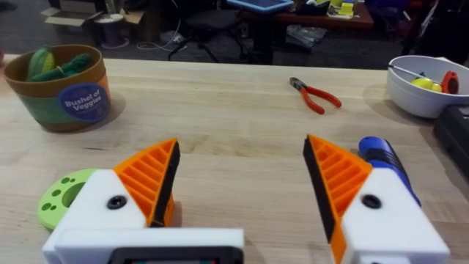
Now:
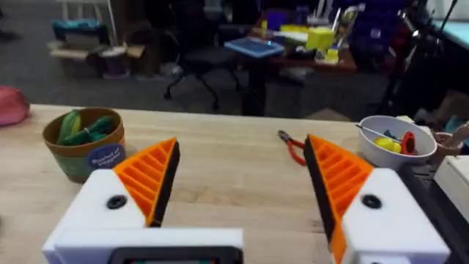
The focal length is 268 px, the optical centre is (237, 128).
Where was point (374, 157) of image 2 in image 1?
[408, 101]
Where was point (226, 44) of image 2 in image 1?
[228, 0]
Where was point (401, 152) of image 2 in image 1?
[441, 94]
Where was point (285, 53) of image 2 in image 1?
[294, 9]
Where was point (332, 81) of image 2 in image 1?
[342, 48]
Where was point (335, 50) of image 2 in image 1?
[350, 4]
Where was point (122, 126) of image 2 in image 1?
[102, 63]
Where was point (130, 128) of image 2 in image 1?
[117, 77]
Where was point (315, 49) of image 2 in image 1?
[327, 3]
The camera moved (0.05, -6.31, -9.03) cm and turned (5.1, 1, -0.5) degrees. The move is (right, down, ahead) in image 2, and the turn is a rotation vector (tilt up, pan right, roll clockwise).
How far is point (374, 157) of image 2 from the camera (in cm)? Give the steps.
Same point in image 1: (408, 101)
Lens distortion: small
Corrected for the turn = (408, 101) rotated by (-5.1, -1, 0.5) degrees = (401, 127)
Parallax in y = 127 - 157 = -30 px
Pixels from centre = 127 - 128 = -1 px
Depth = (focal length · move down - pixels from centre · move ahead) / parallax = (268 · (-6.31) - (-1) · (-9.03)) / (-30) = (-1691.08 - 9.03) / (-30) = -1700.11 / (-30) = 56.7 cm
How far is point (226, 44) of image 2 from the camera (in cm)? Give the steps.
Same point in image 1: (228, 0)
Lens distortion: small
Corrected for the turn = (228, 0) rotated by (-5.1, -1, 0.5) degrees = (225, 28)
Parallax in y = 28 - 44 = -16 px
Pixels from centre = 28 - 128 = -100 px
Depth = (focal length · move down - pixels from centre · move ahead) / parallax = (268 · (-6.31) - (-100) · (-9.03)) / (-16) = (-1691.08 - 903) / (-16) = -2594.08 / (-16) = 162.1 cm
